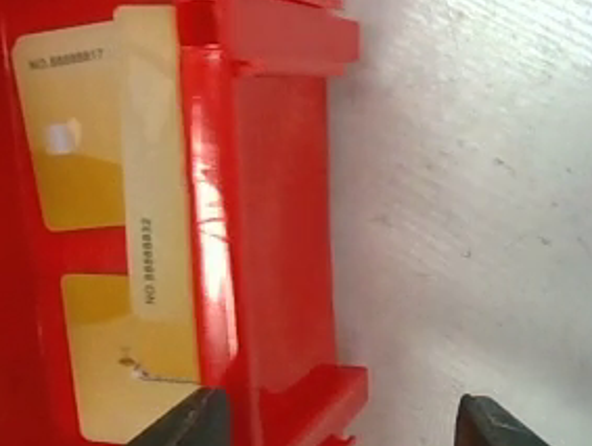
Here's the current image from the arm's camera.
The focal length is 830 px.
Relative to the camera, is point <492, 327> nearer than point <122, 403>?

yes

Depth to point <421, 294>, please. Use millimeters.

220 millimetres

I'd like to know the distance between point <122, 403> and point <492, 327>. Use millimeters.

115 millimetres

Find which of point <256, 189> and point <99, 216> lies farther from the camera.

point <99, 216>

Give me the depth of point <296, 220>. Use millimeters.

197 millimetres

